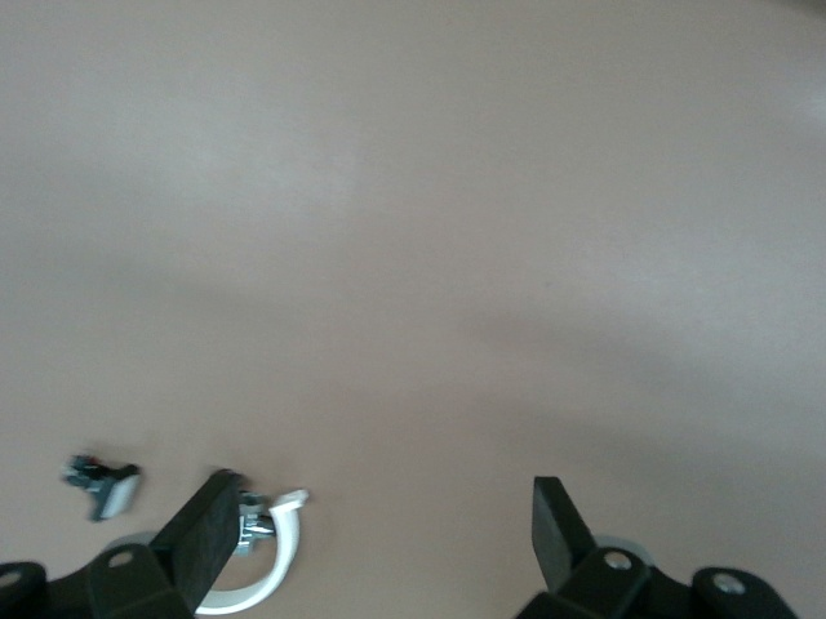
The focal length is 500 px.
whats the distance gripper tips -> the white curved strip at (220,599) 441 mm.
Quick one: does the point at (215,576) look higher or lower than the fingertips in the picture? Lower.
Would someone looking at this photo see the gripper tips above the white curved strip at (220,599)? Yes.
